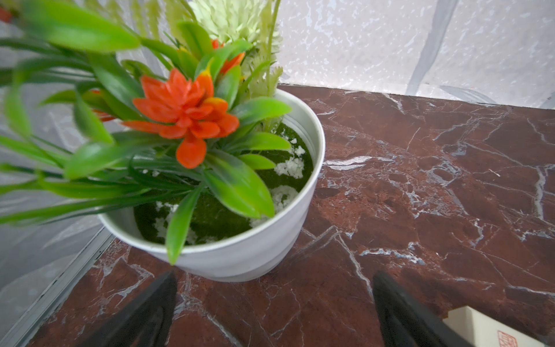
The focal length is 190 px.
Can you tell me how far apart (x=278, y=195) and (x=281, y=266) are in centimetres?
8.7

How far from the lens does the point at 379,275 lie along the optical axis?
9.1 centimetres

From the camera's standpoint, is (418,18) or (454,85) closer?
(418,18)

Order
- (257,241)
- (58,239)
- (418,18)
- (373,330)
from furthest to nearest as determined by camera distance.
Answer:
(418,18) > (58,239) > (373,330) > (257,241)

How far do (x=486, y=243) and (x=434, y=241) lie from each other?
0.05 m

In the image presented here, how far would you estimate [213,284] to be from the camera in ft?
0.57

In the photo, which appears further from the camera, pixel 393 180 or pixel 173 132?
pixel 393 180

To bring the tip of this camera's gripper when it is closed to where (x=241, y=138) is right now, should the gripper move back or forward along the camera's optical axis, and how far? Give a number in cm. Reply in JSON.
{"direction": "back", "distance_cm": 1.7}

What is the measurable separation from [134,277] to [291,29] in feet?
1.41

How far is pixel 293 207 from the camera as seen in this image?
8.6 centimetres

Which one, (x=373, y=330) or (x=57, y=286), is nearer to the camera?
(x=373, y=330)

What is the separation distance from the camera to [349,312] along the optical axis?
0.16 m

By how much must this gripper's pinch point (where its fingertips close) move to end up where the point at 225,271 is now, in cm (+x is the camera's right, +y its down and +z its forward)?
(-2.7, -0.2, 0.8)

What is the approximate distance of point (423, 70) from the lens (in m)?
0.35

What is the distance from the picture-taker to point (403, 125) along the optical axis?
29.8 cm

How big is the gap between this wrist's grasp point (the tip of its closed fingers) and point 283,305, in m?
0.09

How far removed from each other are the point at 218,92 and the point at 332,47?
375 mm

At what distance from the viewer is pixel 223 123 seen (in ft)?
0.22

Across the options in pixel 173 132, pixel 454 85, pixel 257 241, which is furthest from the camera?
pixel 454 85

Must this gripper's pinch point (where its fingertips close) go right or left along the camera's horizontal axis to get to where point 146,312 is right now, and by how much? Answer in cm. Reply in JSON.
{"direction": "left", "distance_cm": 4.9}

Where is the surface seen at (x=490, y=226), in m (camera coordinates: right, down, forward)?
(0.212, 0.050, 0.192)

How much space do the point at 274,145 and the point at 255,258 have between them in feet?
0.19

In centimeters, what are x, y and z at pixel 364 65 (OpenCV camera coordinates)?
(16.8, -19.2, 37.2)

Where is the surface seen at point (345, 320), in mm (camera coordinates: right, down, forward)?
(55, 109, 153)

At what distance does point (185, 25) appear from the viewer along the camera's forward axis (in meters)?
0.06

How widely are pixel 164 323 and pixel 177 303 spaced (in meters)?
0.10

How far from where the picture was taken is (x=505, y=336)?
115mm
